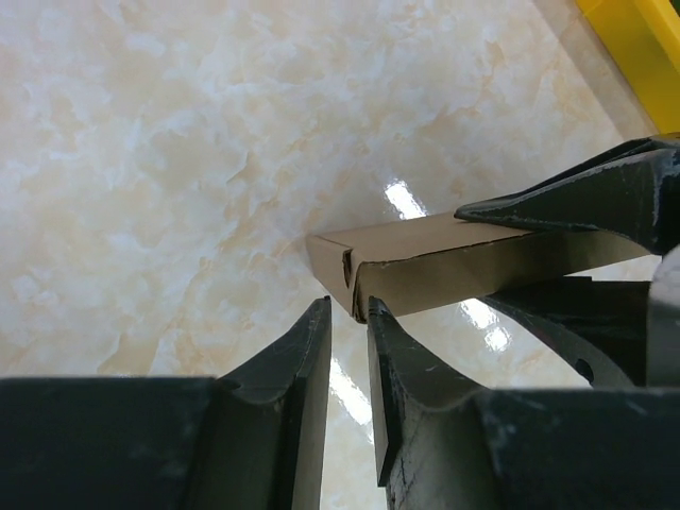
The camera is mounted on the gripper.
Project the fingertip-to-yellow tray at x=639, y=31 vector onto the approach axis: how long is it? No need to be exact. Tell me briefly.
Around 24cm to go.
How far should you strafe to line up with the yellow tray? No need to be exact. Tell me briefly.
Estimate: 21cm right.
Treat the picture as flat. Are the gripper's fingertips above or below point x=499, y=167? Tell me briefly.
The gripper's fingertips appear below point x=499, y=167 in the picture.
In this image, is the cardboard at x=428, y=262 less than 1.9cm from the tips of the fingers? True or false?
False
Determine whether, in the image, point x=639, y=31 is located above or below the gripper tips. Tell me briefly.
In the image, point x=639, y=31 is above the gripper tips.
